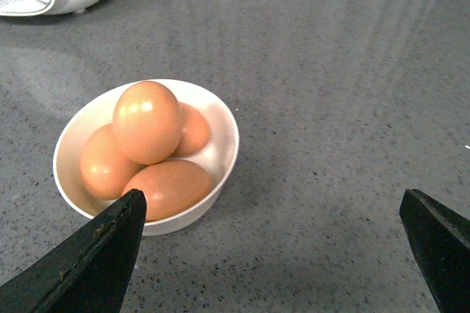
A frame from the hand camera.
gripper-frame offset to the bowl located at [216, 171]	26 millimetres left, then 71 millimetres down, then 105 millimetres forward
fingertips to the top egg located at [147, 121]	102 millimetres
